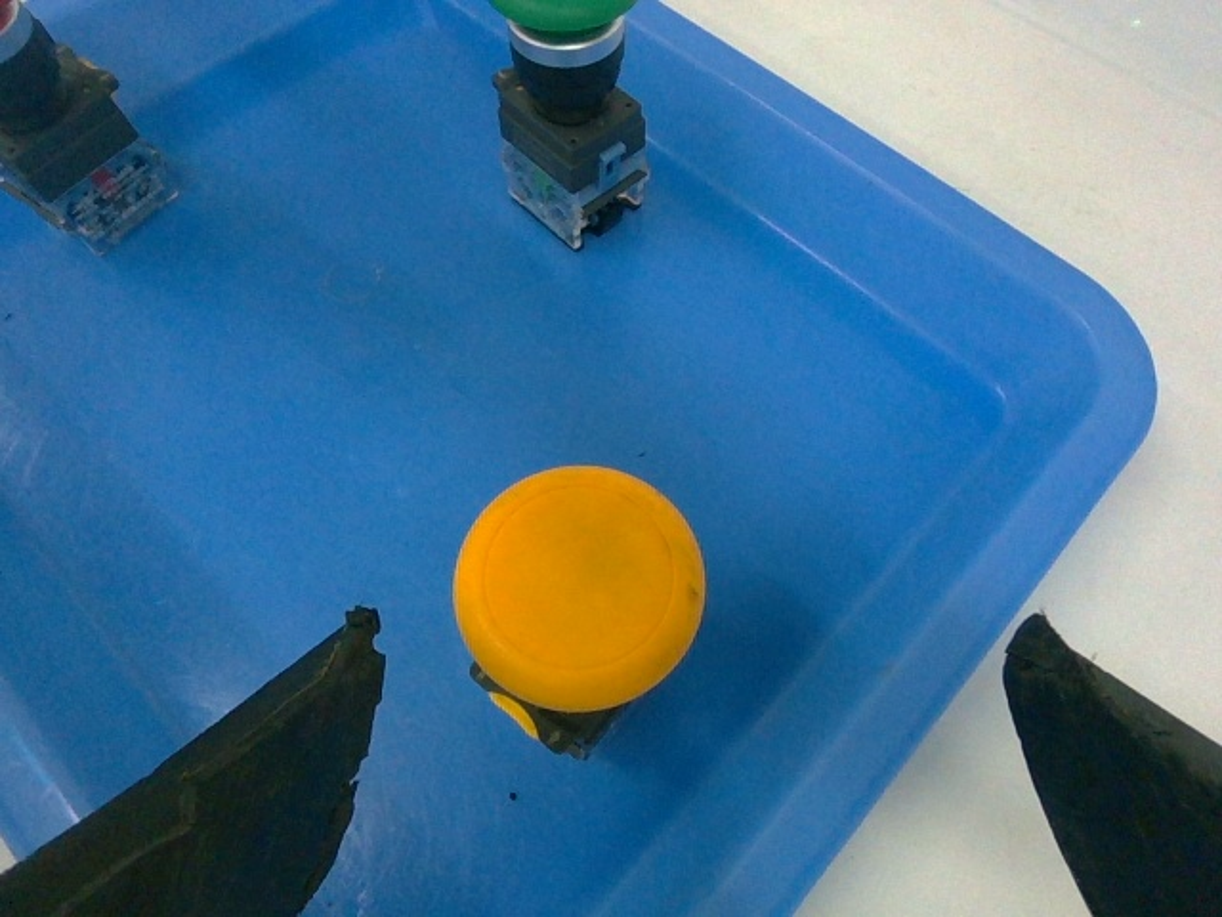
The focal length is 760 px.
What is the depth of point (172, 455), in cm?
20.4
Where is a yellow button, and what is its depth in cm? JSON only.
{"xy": [577, 587], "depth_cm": 11.4}
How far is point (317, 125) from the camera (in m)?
0.258
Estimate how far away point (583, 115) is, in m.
0.199
